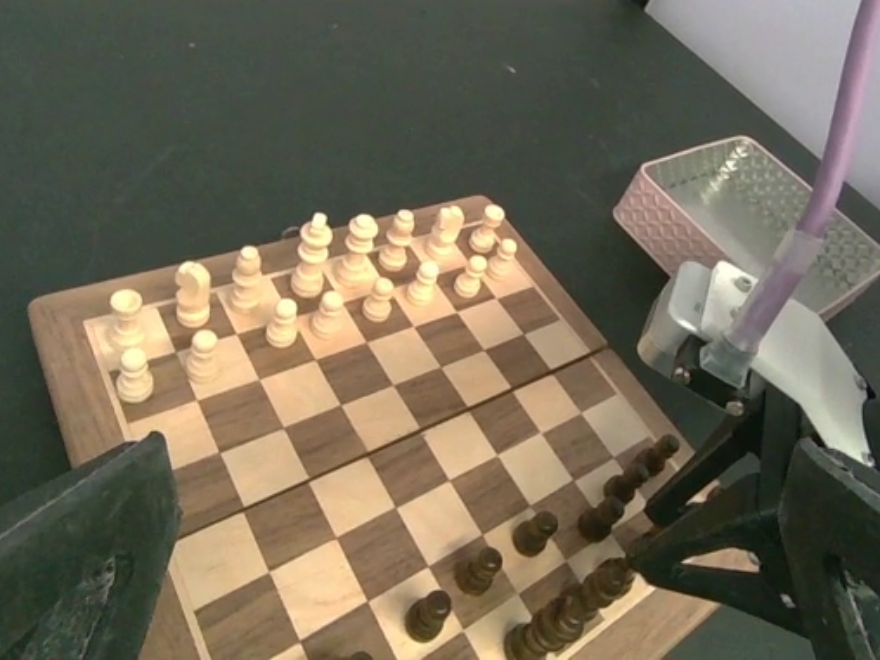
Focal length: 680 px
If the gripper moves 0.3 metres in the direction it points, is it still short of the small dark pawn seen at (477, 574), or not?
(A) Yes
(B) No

B

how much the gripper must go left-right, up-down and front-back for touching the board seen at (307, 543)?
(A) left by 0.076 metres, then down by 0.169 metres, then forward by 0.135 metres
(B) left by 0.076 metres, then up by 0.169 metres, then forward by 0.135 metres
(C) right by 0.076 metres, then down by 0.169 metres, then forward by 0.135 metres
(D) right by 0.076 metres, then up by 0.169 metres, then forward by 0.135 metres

A

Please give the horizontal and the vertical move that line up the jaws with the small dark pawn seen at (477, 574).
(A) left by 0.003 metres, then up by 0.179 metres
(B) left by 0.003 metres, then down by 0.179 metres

B

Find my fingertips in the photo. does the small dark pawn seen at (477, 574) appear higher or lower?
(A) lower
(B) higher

A

